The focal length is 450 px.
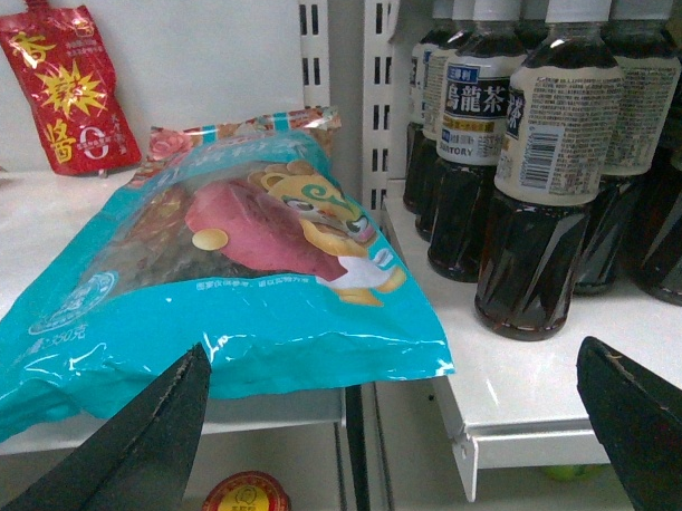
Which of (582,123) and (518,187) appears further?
(518,187)

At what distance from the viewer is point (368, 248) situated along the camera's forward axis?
260 millimetres

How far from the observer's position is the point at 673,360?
28.4cm

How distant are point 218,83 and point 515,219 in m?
0.352

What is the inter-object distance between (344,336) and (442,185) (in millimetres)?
207

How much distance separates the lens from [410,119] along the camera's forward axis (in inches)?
18.62

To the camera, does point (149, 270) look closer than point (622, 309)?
Yes

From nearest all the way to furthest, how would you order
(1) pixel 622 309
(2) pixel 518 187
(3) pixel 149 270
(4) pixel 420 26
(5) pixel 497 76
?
1. (3) pixel 149 270
2. (2) pixel 518 187
3. (5) pixel 497 76
4. (1) pixel 622 309
5. (4) pixel 420 26

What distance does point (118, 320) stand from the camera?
19.8cm

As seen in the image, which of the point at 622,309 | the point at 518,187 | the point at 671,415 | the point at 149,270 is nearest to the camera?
the point at 671,415

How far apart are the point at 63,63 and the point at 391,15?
0.329m

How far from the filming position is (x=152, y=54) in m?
0.460

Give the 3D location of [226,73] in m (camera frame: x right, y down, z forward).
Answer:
(-0.120, -0.192, 0.475)

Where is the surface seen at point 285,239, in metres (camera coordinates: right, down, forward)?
(-0.030, -0.009, 0.246)

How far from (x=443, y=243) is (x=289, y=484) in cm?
28.4

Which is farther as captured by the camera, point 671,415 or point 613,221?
point 613,221

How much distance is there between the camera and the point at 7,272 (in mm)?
315

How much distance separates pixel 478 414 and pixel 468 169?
0.176m

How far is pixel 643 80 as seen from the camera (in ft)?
0.890

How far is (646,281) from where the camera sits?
343 mm

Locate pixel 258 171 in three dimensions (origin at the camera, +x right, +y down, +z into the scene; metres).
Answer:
(-0.057, -0.059, 0.313)

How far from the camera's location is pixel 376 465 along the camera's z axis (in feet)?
1.597

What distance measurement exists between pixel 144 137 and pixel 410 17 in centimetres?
30.8
